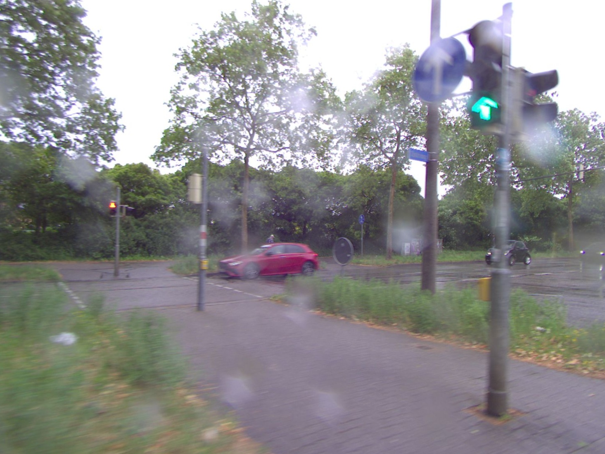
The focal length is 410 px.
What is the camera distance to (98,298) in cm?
711

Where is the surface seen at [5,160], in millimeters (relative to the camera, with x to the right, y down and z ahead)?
(-14645, -3173, 19436)

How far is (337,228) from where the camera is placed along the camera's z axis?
106ft

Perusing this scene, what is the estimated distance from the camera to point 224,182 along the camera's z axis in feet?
73.8

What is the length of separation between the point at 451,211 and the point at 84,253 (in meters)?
32.3

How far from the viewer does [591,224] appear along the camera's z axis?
5050cm

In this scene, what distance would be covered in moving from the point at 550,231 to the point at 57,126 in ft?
188

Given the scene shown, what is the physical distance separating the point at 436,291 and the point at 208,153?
635 inches

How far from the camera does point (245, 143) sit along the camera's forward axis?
65.6ft

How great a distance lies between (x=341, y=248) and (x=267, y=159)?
1336cm

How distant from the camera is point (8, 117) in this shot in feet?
60.4

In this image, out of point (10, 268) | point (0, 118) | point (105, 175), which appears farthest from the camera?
point (105, 175)

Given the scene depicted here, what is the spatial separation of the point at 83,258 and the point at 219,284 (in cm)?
1091

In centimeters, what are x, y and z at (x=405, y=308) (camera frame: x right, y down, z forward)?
(175, 134, 703)

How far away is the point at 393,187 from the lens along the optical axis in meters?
31.6

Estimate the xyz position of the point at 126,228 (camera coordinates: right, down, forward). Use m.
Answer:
(-10.09, 0.09, 22.90)

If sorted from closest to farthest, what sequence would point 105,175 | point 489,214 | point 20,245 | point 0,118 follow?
point 489,214, point 0,118, point 20,245, point 105,175

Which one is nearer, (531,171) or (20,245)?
(20,245)

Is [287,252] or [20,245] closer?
[287,252]

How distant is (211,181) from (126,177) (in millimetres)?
5660

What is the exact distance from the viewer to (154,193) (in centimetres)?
2434

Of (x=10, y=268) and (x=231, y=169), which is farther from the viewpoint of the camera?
(x=231, y=169)

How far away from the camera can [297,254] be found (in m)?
17.2
